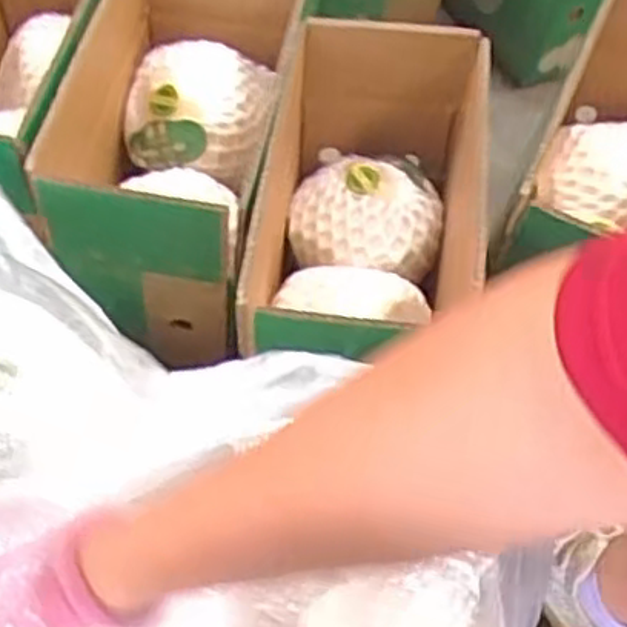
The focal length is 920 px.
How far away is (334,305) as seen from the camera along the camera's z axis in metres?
0.66

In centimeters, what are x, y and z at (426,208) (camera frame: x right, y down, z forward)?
(8.8, -8.2, 74.5)

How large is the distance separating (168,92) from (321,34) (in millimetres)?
126

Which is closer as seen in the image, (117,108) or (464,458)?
(464,458)

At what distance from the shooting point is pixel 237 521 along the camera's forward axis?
34.0cm

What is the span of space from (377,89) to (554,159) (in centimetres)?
16.5

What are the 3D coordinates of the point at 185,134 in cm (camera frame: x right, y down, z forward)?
(-10.2, -14.1, 73.8)

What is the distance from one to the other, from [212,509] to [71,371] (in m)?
0.22

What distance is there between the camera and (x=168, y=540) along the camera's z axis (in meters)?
0.36

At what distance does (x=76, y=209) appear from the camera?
60.7cm

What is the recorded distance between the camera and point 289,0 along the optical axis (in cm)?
75.8

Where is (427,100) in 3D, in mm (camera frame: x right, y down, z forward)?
(89, -167, 751)

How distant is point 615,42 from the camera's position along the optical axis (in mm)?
790

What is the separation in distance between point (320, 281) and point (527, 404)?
0.40m

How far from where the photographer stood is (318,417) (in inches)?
12.87

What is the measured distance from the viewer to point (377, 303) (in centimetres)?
66.1

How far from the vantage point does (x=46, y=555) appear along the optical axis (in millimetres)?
381

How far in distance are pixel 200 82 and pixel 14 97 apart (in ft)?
0.55

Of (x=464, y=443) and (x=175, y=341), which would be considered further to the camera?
(x=175, y=341)

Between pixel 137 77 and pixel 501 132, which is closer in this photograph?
pixel 137 77

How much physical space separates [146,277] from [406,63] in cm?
25.9

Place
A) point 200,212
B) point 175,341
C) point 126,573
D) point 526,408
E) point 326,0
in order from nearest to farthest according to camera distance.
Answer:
point 526,408 < point 126,573 < point 200,212 < point 175,341 < point 326,0

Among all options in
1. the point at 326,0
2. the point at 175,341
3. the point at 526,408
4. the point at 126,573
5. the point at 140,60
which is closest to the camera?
the point at 526,408
